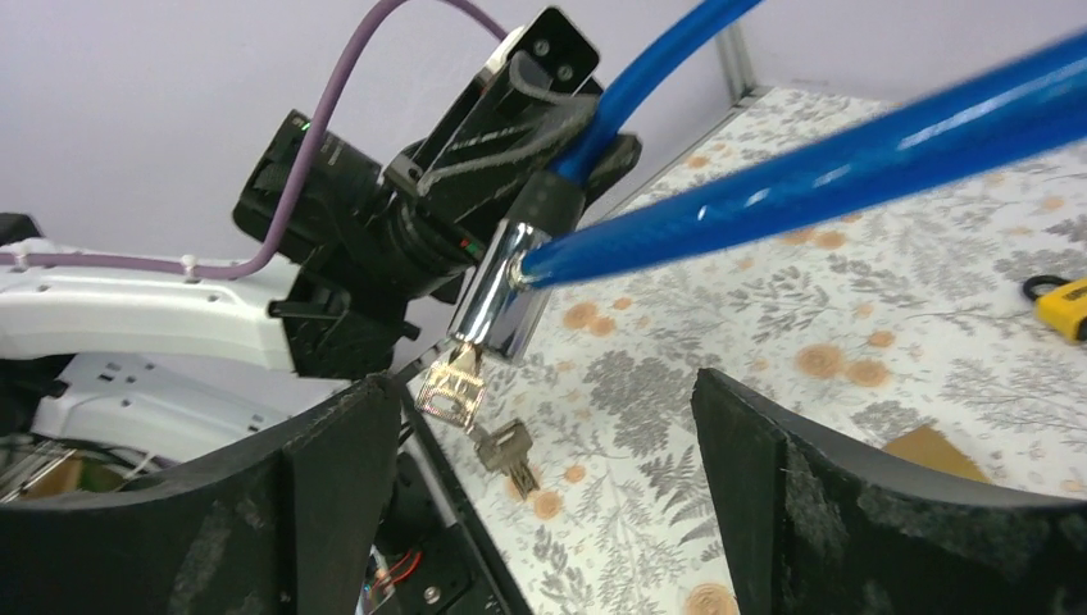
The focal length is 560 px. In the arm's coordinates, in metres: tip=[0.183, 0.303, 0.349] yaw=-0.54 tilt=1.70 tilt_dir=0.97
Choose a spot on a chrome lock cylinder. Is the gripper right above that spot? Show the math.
Chrome lock cylinder: pixel (503, 292)
Spot straight below the gripper: below the picture
Error right in the picture ≈ -0.008 m
Error up in the picture ≈ 0.028 m
Picture right, in the arm's axes = (cos(yaw), sin(yaw)) = (cos(-0.54), sin(-0.54)) = (0.858, -0.514)
Picture up, in the arm's axes = (-sin(yaw), cos(yaw)) = (0.514, 0.858)
Move = error right * picture right + error up * picture up = -0.008 * (0.858, -0.514) + 0.028 * (0.514, 0.858) = (0.008, 0.028) m
Goal = tip + move = (0.183, 0.303) + (0.008, 0.028) = (0.191, 0.331) m
Distance to move = sqrt(0.008^2 + 0.028^2) = 0.029 m
Lined up (within 0.02 m)? 0.029 >= 0.02, so no
